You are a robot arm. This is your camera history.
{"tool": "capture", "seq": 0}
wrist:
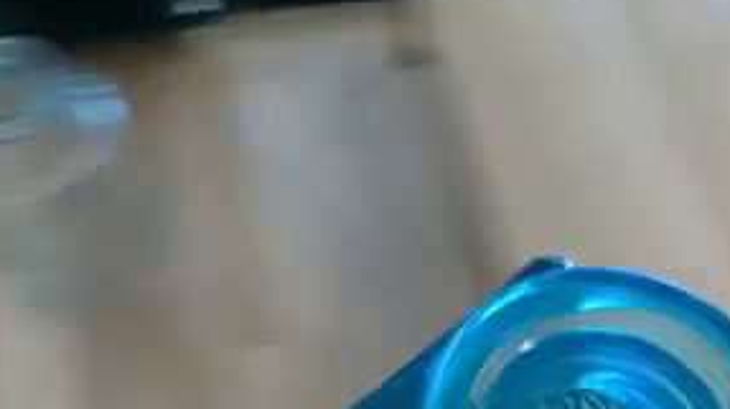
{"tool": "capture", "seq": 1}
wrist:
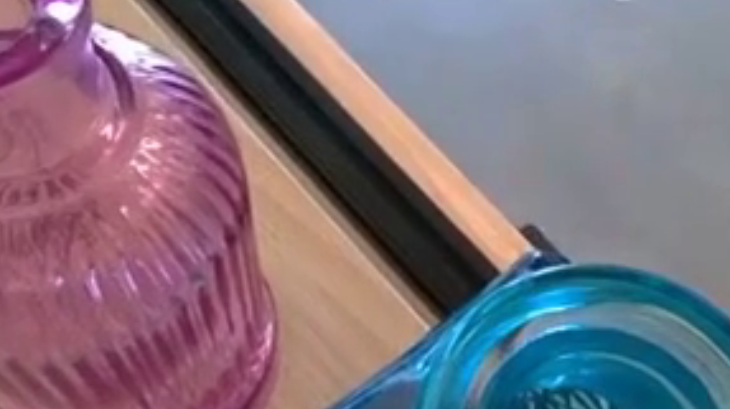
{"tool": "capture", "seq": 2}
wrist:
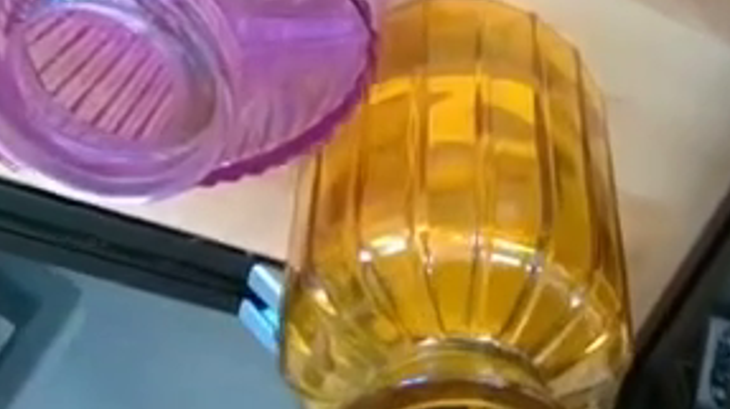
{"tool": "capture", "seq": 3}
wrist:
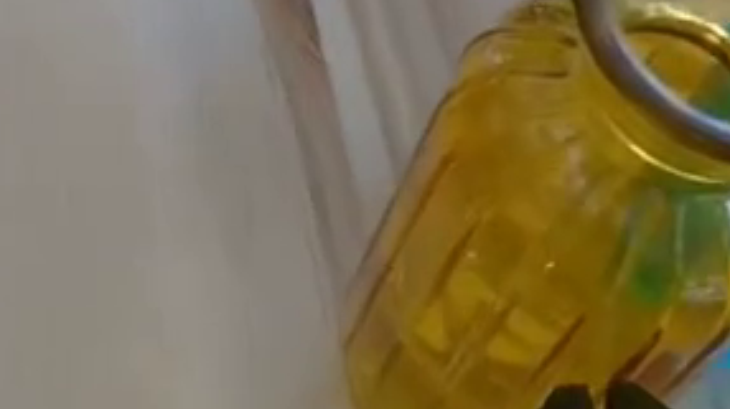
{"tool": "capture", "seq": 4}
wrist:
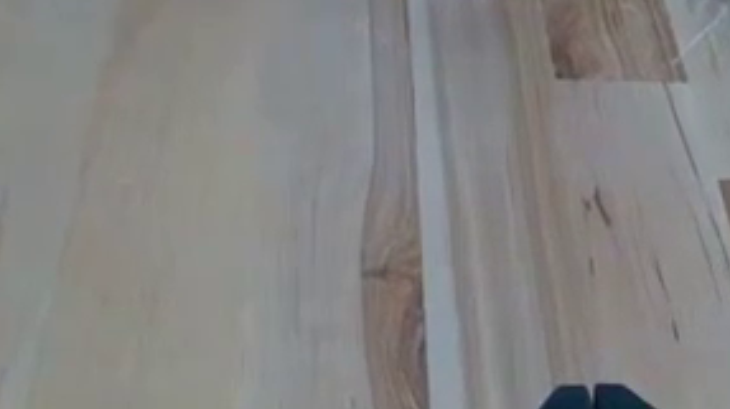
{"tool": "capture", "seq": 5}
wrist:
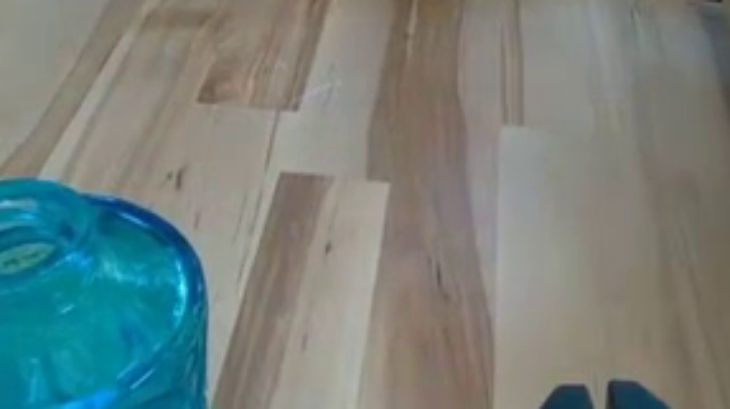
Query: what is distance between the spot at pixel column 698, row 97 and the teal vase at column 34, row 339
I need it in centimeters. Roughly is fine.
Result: 33
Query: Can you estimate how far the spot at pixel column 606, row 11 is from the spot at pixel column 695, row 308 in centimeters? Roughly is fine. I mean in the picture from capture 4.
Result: 12
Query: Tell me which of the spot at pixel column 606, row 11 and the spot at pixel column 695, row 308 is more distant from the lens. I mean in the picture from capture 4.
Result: spot at pixel column 606, row 11
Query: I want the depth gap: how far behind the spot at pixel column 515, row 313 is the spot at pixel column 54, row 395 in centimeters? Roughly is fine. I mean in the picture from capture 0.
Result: 23
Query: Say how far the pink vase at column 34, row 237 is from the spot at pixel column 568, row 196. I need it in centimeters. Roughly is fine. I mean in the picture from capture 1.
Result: 130
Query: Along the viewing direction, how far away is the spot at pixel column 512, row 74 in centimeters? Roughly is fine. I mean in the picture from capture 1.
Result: 150
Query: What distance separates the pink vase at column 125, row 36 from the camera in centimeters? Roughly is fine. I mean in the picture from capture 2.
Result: 12
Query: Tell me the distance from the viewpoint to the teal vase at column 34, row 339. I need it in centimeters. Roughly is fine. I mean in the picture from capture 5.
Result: 18
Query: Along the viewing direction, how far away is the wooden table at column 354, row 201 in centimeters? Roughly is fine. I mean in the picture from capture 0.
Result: 37
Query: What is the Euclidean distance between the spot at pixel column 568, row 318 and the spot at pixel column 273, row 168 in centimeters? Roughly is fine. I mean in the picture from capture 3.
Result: 10
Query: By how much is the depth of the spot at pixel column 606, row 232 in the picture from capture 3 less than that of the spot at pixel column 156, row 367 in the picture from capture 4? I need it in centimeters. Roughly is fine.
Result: 10
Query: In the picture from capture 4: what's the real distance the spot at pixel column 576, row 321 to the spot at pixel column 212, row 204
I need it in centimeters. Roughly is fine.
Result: 10
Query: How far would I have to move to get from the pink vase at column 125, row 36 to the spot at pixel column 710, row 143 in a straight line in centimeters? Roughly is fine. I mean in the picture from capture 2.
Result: 14
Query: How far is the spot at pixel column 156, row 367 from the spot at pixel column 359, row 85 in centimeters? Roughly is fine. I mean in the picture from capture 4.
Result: 10
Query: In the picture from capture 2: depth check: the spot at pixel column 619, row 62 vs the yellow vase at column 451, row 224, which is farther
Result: spot at pixel column 619, row 62
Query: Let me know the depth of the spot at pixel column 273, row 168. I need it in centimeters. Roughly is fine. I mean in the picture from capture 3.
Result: 20
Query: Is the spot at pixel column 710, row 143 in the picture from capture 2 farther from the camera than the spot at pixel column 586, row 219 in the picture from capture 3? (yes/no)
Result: Yes
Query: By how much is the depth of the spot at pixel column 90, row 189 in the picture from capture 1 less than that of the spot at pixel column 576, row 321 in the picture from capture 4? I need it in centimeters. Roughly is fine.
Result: 7
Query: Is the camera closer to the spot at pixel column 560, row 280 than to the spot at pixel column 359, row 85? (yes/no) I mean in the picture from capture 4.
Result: Yes
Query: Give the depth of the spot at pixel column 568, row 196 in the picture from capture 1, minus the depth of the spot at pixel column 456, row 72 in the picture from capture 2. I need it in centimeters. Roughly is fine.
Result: 122
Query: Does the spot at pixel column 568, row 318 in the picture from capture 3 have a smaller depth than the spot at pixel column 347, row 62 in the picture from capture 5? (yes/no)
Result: Yes
